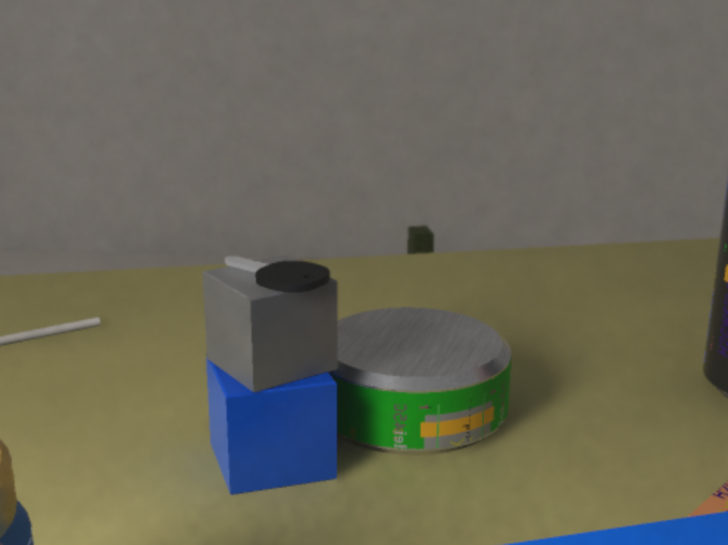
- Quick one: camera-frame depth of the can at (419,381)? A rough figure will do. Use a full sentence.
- The can at (419,381) lies at roughly 17 inches from the camera.
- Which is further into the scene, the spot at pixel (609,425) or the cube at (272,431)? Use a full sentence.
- Out of the spot at pixel (609,425) and the cube at (272,431), the one further from the camera is the spot at pixel (609,425).
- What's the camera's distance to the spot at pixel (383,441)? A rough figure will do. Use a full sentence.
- The distance between the lens and the spot at pixel (383,441) is 17 inches.
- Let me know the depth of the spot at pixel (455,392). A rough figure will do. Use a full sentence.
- The distance from the camera to the spot at pixel (455,392) is 17 inches.
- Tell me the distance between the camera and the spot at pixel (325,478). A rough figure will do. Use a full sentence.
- From where the picture was taken, the spot at pixel (325,478) is about 16 inches away.
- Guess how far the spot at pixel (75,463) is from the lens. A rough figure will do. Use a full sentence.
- By my estimate, the spot at pixel (75,463) is 17 inches from the camera.
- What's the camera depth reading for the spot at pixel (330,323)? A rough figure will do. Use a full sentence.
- The estimated depth of the spot at pixel (330,323) from the camera is 16 inches.
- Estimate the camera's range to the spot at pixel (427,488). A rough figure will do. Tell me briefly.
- The depth of the spot at pixel (427,488) is 16 inches.
